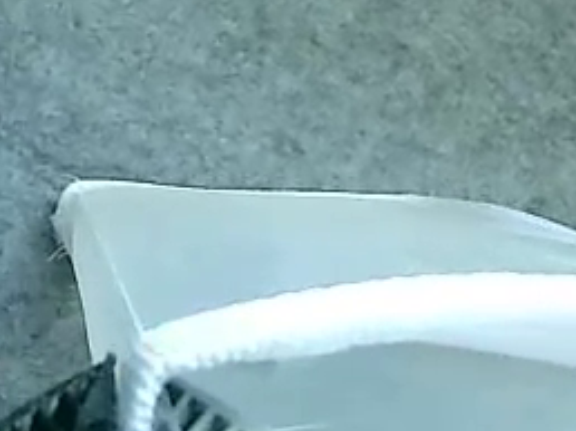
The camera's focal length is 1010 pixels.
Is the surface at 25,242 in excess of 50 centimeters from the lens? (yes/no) no
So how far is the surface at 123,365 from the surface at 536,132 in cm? 25.3 centimeters
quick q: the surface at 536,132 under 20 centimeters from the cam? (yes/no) no
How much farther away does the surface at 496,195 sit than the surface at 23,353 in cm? 5.2 centimeters
